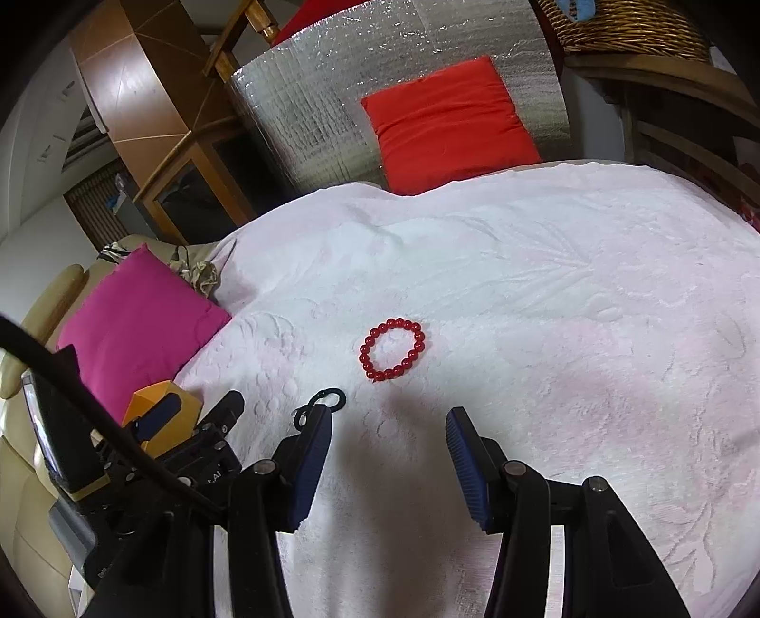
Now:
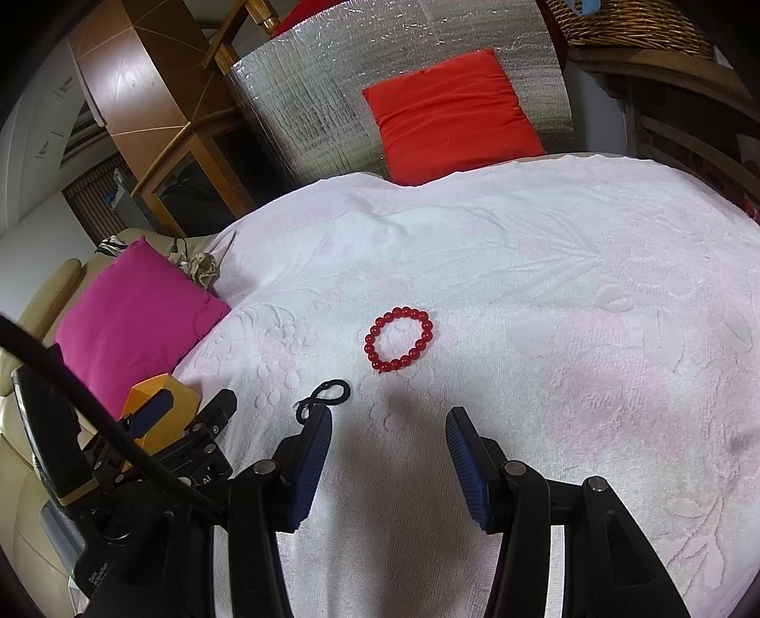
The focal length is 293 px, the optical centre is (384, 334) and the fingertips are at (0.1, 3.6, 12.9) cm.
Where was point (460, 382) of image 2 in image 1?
[450, 391]
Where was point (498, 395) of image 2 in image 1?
[486, 404]
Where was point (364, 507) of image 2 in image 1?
[358, 510]
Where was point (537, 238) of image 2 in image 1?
[530, 248]
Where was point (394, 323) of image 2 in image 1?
[388, 333]
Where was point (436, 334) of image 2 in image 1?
[428, 344]
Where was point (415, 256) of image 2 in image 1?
[410, 267]
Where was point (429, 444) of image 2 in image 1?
[420, 450]
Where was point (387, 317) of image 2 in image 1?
[382, 328]
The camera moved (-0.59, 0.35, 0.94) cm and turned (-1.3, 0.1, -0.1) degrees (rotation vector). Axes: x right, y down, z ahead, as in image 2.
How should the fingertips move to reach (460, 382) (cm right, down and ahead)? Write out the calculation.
Same point in image 1: (450, 391)
Lens distortion: small
With the camera's turn undone = (450, 391) rotated by (1.3, -0.1, 0.1) degrees = (449, 384)
Disparity in x = 449 − 460 = -11 px
Pixels from centre = 449 − 384 = 65 px
Depth = (focal length × move right − pixels from centre × move ahead) ÷ disparity = (293 × (-0.59) − 65 × 0.94) ÷ (-11) = (-172.87 − 61.1) ÷ (-11) = -233.97 ÷ (-11) = 21.3 cm
Right of the camera ≈ 5.7 cm
Down from the camera ≈ 3.6 cm
Offset = (right, down, depth) − fingertips = (5.7, 3.6, 21.3) − (0.1, 3.6, 12.9) = (5.6, 0.0, 8.4) cm
If I closed now, would that point be between the fingertips? no
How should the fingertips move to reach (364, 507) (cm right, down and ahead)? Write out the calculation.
Same point in image 1: (358, 510)
Lens distortion: too large to triangulate
Depth by eye ≈ 17.9 cm
Right of the camera ≈ -1.4 cm
Down from the camera ≈ 12.1 cm
Offset = (right, down, depth) − fingertips = (-1.4, 12.1, 17.9) − (0.1, 3.6, 12.9) = (-1.5, 8.5, 5.0) cm
If I closed now, would that point be between the fingertips? no
